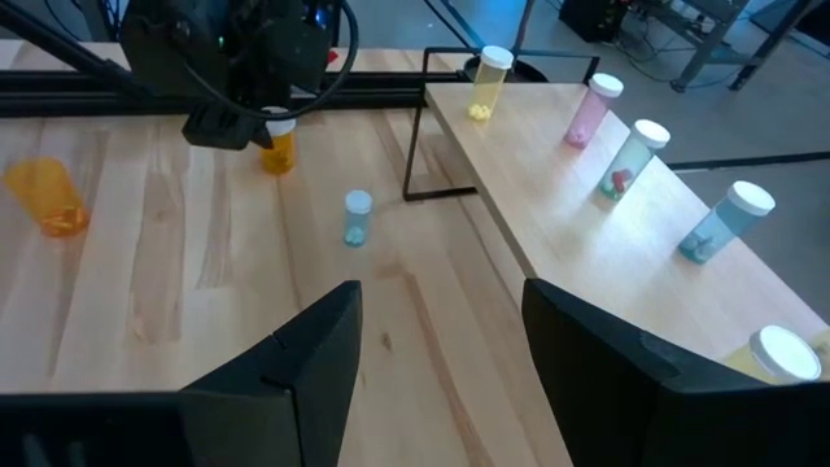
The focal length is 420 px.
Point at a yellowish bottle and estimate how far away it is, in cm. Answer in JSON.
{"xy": [497, 57], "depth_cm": 34.5}
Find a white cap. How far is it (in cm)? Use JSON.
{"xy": [747, 195], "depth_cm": 27.2}
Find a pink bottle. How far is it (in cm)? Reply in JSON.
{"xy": [603, 86], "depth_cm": 34.4}
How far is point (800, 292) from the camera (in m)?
1.77
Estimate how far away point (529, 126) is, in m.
0.40
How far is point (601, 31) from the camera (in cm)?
329.3
